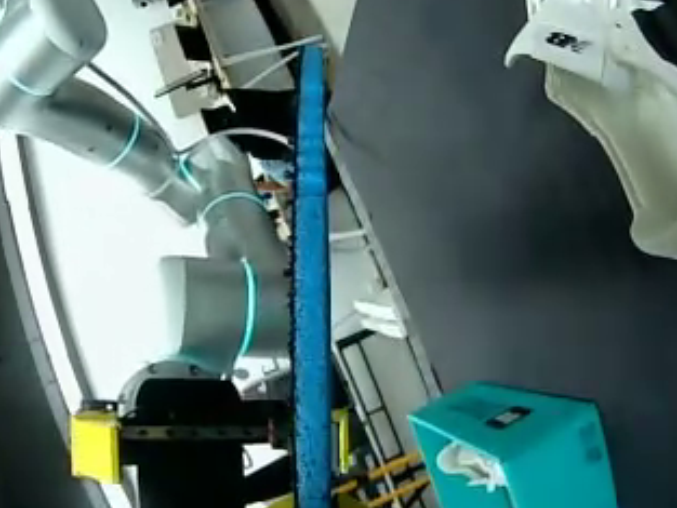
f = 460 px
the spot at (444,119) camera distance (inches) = 23.0
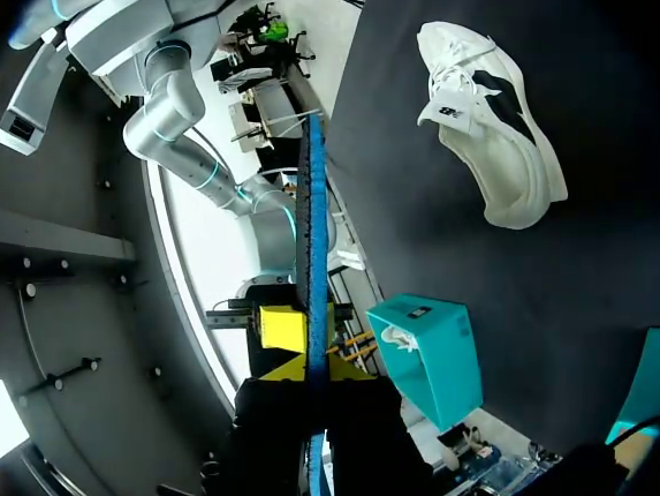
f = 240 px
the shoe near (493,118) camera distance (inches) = 6.7
